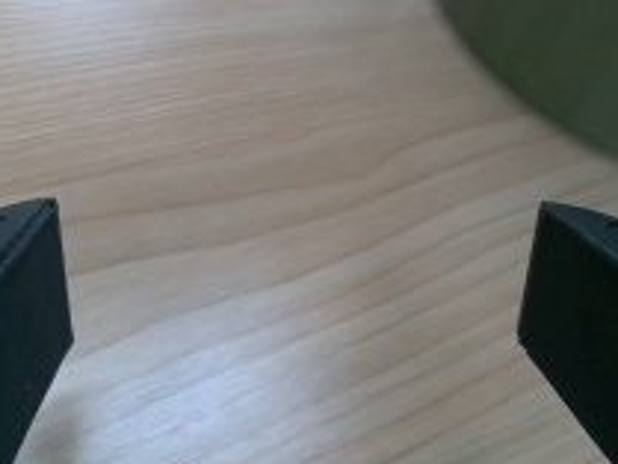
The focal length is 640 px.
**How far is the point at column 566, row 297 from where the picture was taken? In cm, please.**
9.8cm.

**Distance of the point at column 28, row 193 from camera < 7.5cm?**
No.

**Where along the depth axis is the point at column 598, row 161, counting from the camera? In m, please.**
0.201m.

